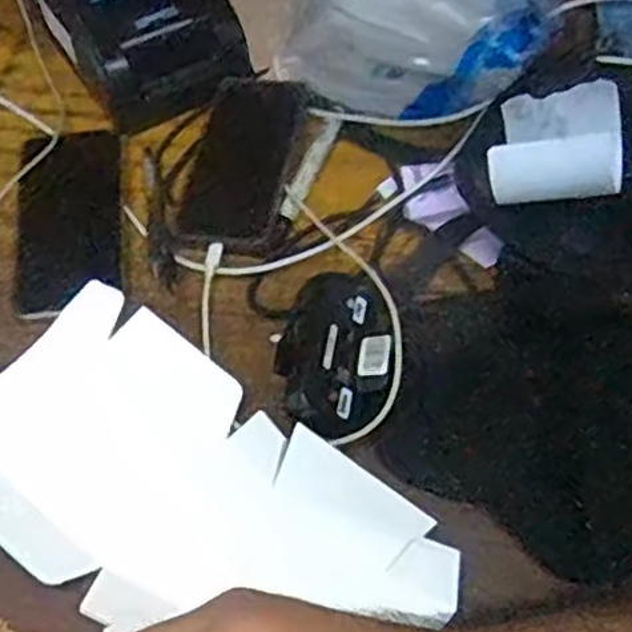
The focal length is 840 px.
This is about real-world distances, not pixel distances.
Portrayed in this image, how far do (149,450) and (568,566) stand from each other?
0.903 ft

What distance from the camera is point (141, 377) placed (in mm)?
563

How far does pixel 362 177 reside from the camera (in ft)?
2.194

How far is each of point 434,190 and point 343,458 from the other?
23.1 cm

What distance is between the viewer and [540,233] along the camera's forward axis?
2.005 ft

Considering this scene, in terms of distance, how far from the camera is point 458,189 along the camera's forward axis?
625 mm

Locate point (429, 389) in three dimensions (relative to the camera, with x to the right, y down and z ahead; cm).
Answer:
(7.7, 5.0, 57.0)

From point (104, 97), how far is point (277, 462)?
34.2 cm

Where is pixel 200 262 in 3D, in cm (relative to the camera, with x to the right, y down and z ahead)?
(-8.5, -3.8, 62.6)

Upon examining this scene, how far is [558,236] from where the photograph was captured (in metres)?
0.615

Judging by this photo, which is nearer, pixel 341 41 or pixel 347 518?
pixel 347 518

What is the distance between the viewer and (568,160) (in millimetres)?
560

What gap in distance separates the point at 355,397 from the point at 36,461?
0.205 m

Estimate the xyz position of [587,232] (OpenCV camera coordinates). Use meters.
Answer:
(0.197, -0.060, 0.607)

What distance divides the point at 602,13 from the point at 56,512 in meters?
0.524

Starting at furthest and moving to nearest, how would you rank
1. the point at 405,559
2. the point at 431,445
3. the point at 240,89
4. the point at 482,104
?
1. the point at 240,89
2. the point at 482,104
3. the point at 431,445
4. the point at 405,559

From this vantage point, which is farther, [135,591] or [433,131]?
[433,131]

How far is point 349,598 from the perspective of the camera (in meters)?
0.503

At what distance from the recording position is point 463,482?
1.781 feet

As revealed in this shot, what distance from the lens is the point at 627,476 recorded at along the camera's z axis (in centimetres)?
53.2

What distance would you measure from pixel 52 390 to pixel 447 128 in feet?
1.174

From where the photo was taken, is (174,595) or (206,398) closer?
(174,595)

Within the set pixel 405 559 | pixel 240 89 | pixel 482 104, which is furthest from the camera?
pixel 240 89
